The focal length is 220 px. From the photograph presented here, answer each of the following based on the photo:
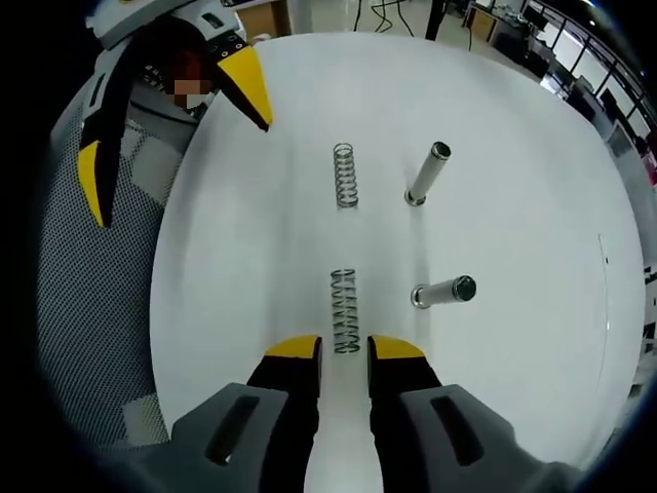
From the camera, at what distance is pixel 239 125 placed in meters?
0.19

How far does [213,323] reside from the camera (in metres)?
0.13

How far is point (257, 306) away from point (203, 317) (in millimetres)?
46

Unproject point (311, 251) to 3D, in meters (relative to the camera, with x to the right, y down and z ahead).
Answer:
(-0.017, 0.006, 0.145)

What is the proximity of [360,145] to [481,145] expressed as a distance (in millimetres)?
133

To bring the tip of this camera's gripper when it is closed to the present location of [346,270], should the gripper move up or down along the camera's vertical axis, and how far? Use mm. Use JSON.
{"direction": "up", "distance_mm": 44}

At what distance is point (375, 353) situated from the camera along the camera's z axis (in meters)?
0.09

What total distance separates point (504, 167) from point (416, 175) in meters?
0.11

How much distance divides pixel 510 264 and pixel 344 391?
0.522 feet

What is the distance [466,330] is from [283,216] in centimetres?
15.5

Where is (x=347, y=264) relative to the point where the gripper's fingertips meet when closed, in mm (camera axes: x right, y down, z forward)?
(3, -47, 16)

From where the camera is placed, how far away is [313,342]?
98 millimetres

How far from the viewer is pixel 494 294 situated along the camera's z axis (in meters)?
0.13

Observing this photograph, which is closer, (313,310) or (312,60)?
(313,310)

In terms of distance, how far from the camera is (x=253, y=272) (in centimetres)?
14.1

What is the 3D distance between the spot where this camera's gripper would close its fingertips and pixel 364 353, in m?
0.02

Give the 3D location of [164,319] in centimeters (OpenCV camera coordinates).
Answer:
(-14.3, 6.4, 12.9)

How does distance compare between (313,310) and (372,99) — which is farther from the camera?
(372,99)

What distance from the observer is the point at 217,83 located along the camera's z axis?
0.08m

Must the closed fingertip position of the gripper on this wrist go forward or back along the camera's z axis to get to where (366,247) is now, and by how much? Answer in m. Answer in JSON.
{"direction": "forward", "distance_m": 0.019}

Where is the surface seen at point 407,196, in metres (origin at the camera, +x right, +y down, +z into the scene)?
(0.052, -0.035, 0.156)

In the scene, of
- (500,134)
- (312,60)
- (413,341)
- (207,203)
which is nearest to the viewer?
(413,341)

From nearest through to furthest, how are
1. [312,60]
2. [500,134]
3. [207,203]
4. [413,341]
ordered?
[413,341], [207,203], [500,134], [312,60]

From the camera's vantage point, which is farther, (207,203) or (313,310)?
(207,203)

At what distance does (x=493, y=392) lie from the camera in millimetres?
105

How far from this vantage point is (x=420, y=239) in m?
0.14
